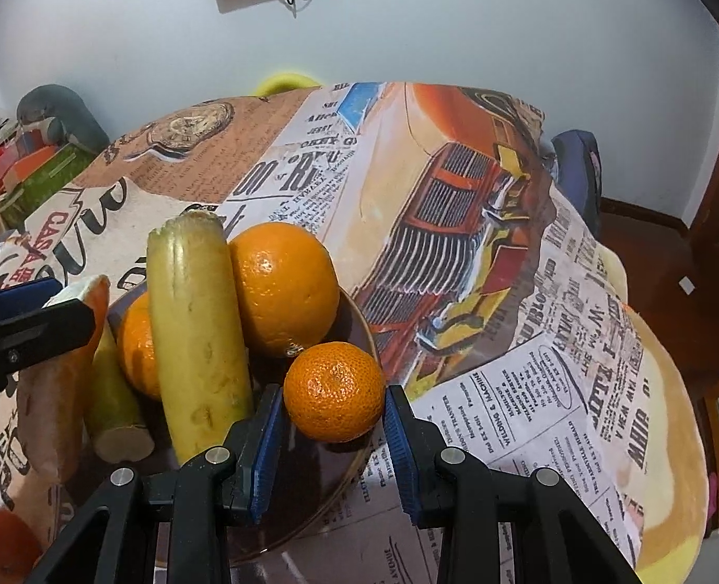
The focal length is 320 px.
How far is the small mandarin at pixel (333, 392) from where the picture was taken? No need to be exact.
10 cm.
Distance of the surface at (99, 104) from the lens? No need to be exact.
91 cm.
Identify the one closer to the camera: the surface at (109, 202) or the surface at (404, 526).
The surface at (404, 526).
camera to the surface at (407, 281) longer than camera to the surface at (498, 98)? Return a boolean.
False
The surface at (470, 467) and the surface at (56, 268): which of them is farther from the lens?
The surface at (56, 268).
